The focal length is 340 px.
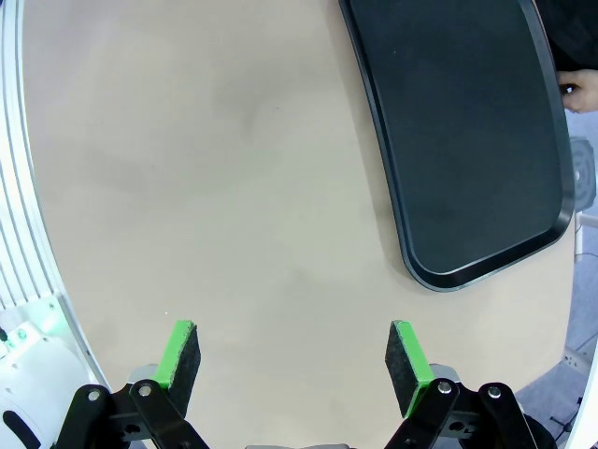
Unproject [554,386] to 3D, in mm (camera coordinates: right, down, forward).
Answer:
(1704, 1036, 1616)

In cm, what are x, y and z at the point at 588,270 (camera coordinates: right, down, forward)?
(168.8, 22.7, 144.3)

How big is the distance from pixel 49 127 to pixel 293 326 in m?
0.298

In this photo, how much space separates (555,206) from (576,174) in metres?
0.805

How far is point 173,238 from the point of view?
275mm

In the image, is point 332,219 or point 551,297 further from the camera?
point 551,297

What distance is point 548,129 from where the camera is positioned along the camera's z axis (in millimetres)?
311

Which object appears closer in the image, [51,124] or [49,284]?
[51,124]

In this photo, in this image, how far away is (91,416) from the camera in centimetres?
6.9

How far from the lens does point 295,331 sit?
0.307 meters

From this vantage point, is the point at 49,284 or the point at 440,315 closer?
the point at 440,315

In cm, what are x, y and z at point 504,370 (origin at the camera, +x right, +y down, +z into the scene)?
(27.4, 18.6, 36.8)

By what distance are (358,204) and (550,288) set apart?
1.009 ft

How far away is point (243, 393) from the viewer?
311mm

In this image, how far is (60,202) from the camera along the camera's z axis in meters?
0.252

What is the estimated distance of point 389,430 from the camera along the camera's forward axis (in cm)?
35.1

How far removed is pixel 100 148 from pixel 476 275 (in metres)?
0.381

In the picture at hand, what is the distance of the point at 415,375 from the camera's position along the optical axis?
0.095 metres

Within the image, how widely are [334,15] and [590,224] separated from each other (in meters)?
1.744

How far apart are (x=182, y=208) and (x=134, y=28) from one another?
0.172 metres

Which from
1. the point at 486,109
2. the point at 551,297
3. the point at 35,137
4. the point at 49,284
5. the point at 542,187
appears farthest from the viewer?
the point at 49,284

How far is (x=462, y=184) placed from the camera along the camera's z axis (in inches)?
11.95

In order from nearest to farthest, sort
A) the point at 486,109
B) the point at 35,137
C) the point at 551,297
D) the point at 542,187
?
the point at 35,137
the point at 486,109
the point at 542,187
the point at 551,297
